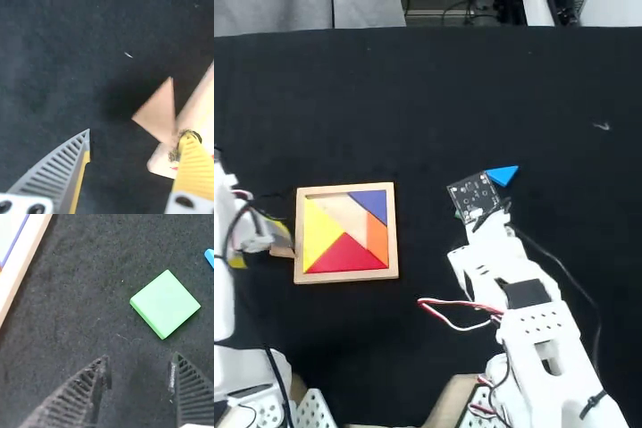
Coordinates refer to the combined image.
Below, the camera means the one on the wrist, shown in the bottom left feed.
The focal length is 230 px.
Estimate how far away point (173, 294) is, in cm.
15.8
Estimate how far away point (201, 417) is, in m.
0.088
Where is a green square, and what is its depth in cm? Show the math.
Pixel: (164, 304)
Endpoints: (147, 284), (182, 323)
Size in pixels = √((182 − 147)² + (323 − 284)²) = 52 px
Real size ≈ 3.5 cm
Depth = focal length × real size / size in pixels = 230 × 3.5 / 52 = 15.5 cm
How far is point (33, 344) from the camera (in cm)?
15.1
